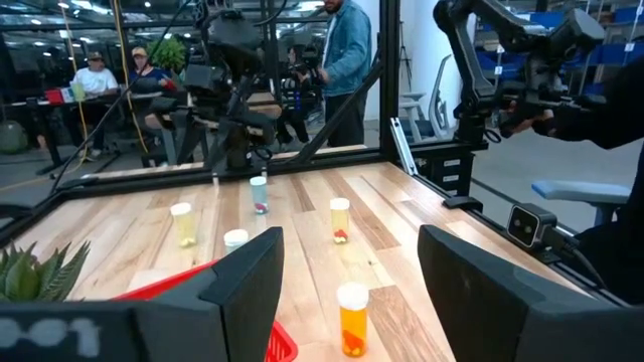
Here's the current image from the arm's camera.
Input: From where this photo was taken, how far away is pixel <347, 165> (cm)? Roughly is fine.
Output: 84
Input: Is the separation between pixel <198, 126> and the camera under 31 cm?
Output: No
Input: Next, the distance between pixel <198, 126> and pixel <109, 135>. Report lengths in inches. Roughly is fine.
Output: 161
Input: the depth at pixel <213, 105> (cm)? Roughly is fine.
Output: 49
